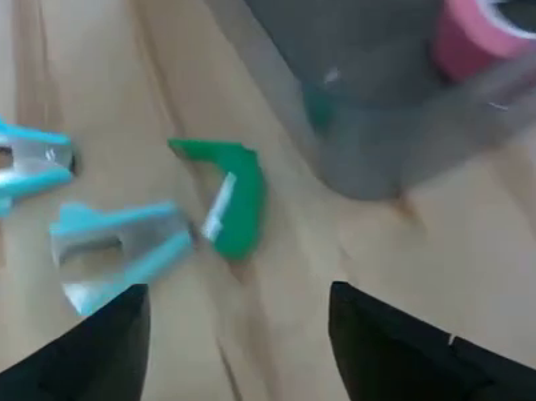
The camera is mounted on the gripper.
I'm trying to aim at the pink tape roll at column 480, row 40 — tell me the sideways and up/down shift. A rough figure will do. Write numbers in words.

Eight centimetres to the right, seven centimetres up.

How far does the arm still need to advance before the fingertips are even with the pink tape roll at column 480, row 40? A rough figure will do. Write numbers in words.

Six centimetres.

